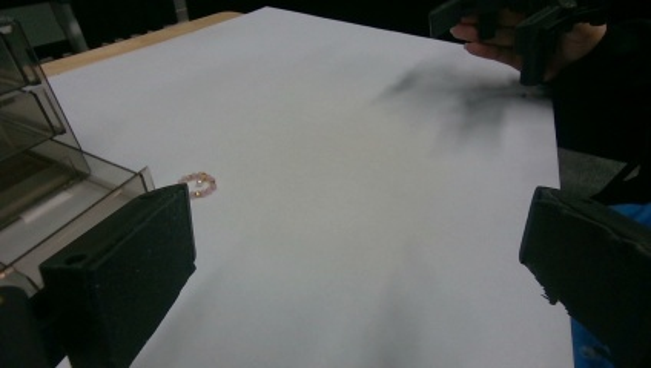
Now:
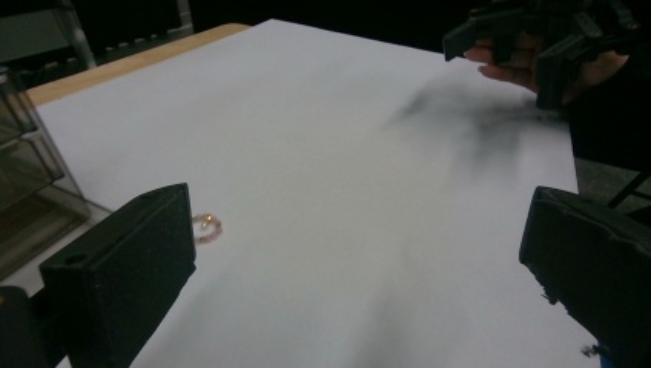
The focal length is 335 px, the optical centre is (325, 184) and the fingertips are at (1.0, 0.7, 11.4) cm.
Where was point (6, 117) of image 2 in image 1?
[10, 68]
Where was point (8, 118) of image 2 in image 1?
[11, 70]
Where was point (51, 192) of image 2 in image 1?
[50, 148]
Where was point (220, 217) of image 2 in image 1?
[215, 176]
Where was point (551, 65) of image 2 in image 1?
[529, 34]
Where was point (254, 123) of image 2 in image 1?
[247, 97]
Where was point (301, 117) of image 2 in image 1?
[294, 92]
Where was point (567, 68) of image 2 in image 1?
[544, 38]
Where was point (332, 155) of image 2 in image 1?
[323, 126]
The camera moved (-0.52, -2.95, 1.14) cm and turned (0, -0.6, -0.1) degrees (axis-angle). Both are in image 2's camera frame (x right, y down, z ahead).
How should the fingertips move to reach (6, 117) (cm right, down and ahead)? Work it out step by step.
In image 1: (10, 68)
Lens distortion: small
Without the rotation = (10, 68) rotated by (0, 0.6, 0.1) degrees = (17, 69)
Disparity in y = 69 - 117 = -48 px
Pixels from centre = 69 - 184 = -115 px
Depth = (focal length · move down - pixels from centre · move ahead) / disparity = (335 · (-2.95) - (-115) · 1.14) / (-48) = (-988.25 - (-131.1)) / (-48) = -857.15 / (-48) = 17.9 cm
Right of the camera ≈ -17.2 cm
Down from the camera ≈ -3.6 cm
Offset = (right, down, depth) - fingertips = (-17.2, -3.6, 17.9) - (1.0, 0.7, 11.4) = (-18.2, -4.3, 6.5) cm
Is that point where the fingertips would close? no
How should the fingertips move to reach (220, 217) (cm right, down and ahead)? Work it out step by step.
In image 1: (215, 176)
Lens distortion: small
Without the rotation = (215, 176) rotated by (0, 0.6, 0.1) degrees = (219, 176)
Disparity in y = 176 - 217 = -41 px
Pixels from centre = 176 - 184 = -8 px
Depth = (focal length · move down - pixels from centre · move ahead) / disparity = (335 · (-2.95) - (-8) · 1.14) / (-41) = (-988.25 - (-9.12)) / (-41) = -979.13 / (-41) = 23.9 cm
Right of the camera = (x - centre x) · depth / focal length = (220 - 325) · 23.9 / 335 = -7.5 cm
Down from the camera = (y - centre y) · depth / focal length = (217 - 184) · 23.9 / 335 = 2.4 cm
Offset = (right, down, depth) - fingertips = (-7.5, 2.4, 23.9) - (1.0, 0.7, 11.4) = (-8.5, 1.7, 12.5) cm
Is that point where the fingertips would close? no
